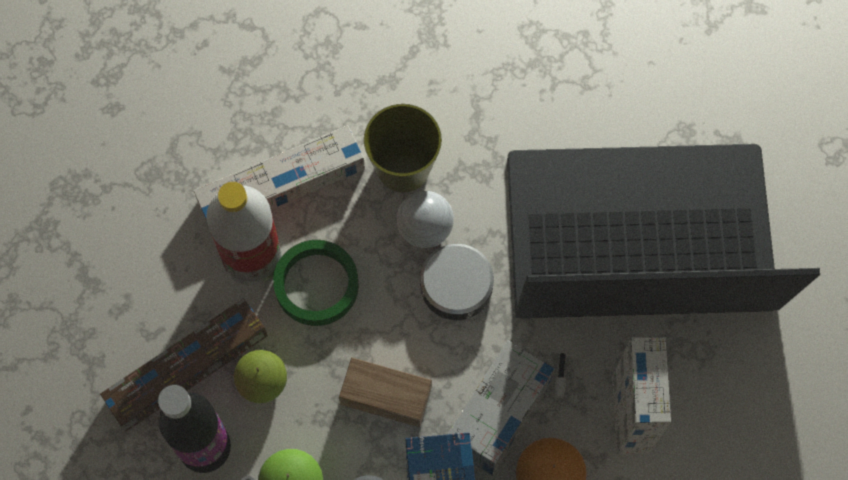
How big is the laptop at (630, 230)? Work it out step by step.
Actual size ≈ 30.5 cm
Endpoints: (511, 234), (769, 227)
Size in the image = √((769 − 511)² + (234 − 227)²) = 258 px
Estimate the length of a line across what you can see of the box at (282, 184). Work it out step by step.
Actual size ≈ 5.7 cm
Endpoints: (271, 157), (289, 201)
Size in the image = √((289 − 271)² + (201 − 157)²) = 48 px
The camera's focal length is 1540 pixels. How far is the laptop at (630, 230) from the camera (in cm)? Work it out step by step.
Depth = focal length × actual size / size in the image = 1540 × 30.5 / 258 = 182.1 cm
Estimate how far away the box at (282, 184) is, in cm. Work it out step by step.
Depth = focal length × actual size / size in the image = 1540 × 5.7 / 48 = 182.9 cm
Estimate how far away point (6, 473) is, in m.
1.73
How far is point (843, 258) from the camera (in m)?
1.82
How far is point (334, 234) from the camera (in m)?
1.83
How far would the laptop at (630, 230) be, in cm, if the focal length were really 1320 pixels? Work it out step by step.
Depth = focal length × actual size / size in the image = 1320 × 30.5 / 258 = 156.0 cm
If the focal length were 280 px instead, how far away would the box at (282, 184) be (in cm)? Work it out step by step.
Depth = focal length × actual size / size in the image = 280 × 5.7 / 48 = 33.2 cm
